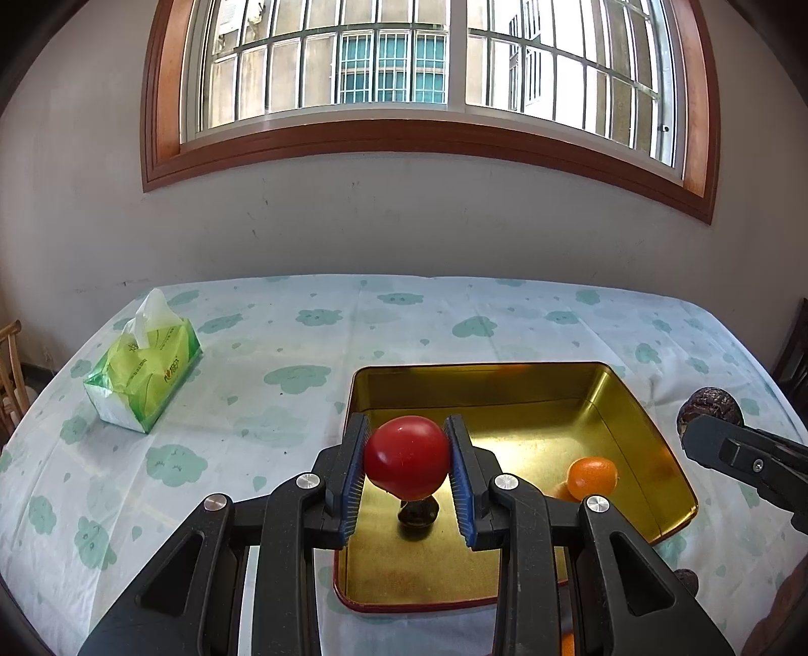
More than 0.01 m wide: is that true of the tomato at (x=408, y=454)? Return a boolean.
true
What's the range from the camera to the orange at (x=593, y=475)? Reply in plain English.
I'd estimate 0.18 m.
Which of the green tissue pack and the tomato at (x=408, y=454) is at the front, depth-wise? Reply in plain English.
The tomato.
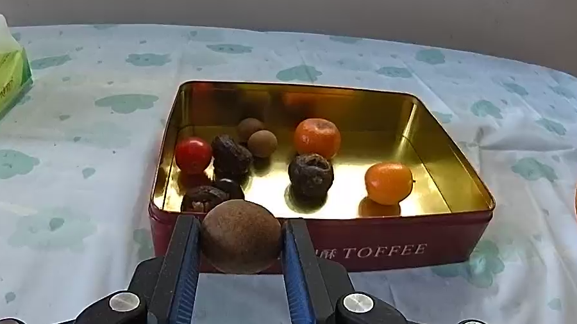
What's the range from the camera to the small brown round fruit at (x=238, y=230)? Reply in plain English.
I'd estimate 0.11 m.
